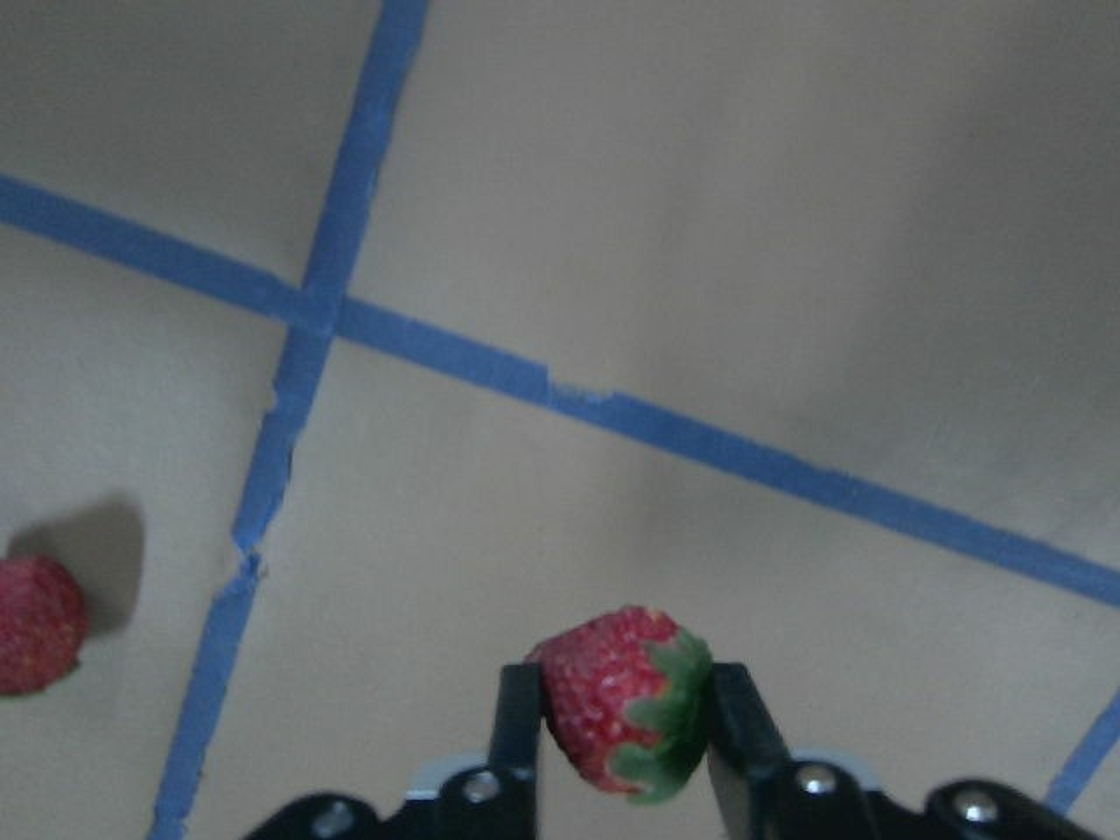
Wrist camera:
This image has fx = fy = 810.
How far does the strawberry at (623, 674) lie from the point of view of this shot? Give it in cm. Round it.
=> It's about 13 centimetres away.
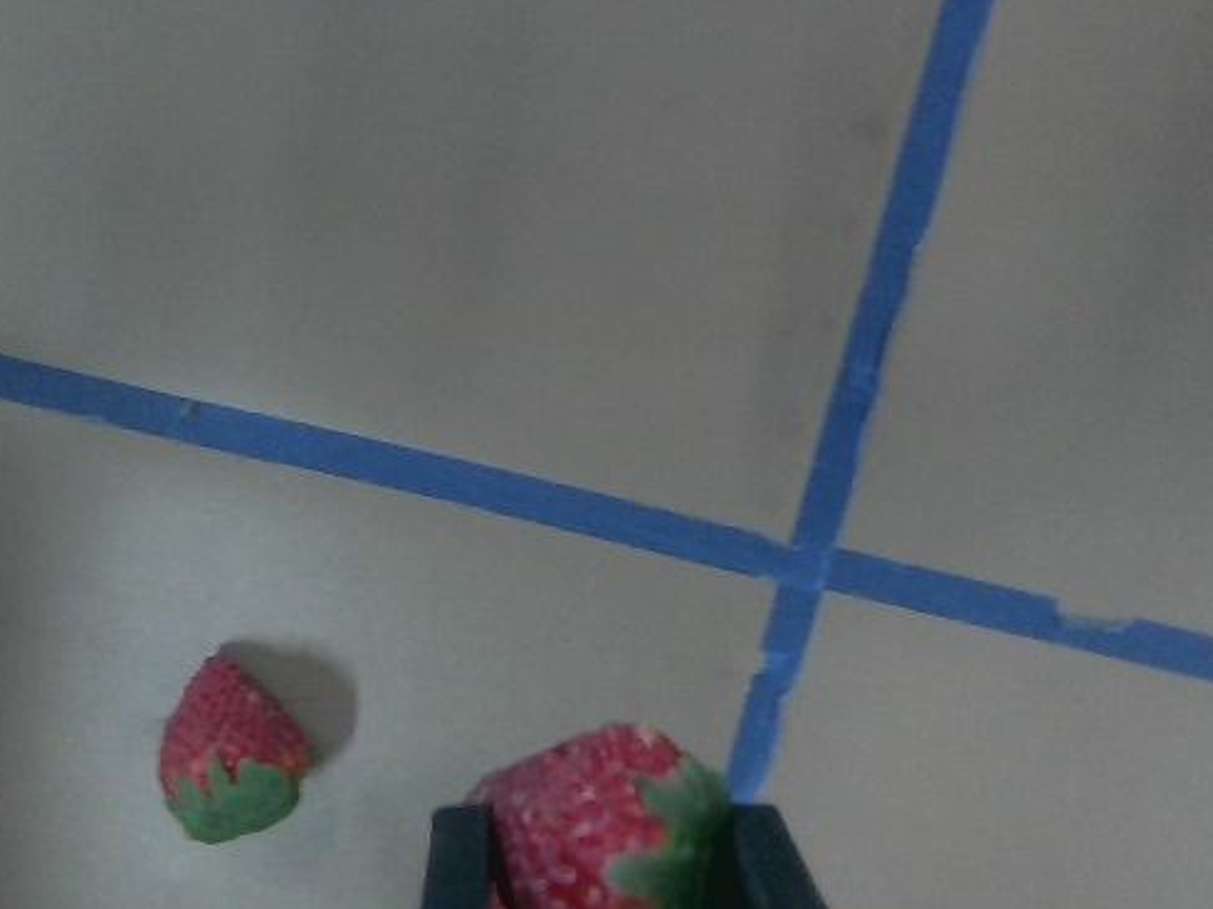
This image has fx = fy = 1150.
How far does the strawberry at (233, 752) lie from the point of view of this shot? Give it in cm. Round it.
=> It's about 24 centimetres away.
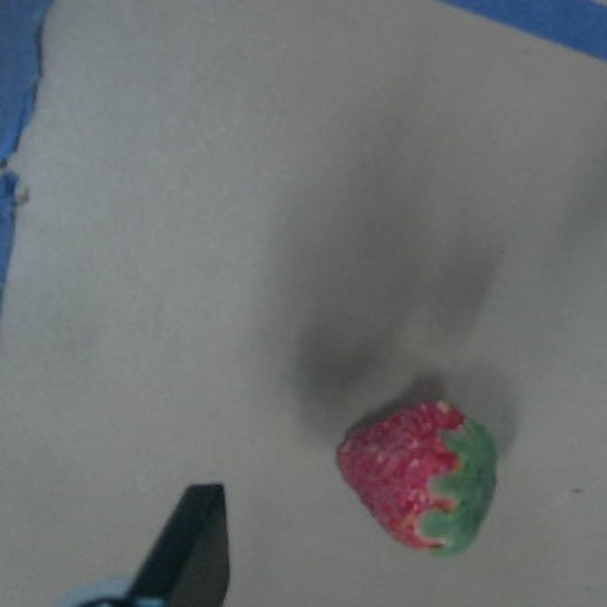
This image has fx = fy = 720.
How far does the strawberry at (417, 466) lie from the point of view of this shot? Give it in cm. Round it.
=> It's about 15 centimetres away.
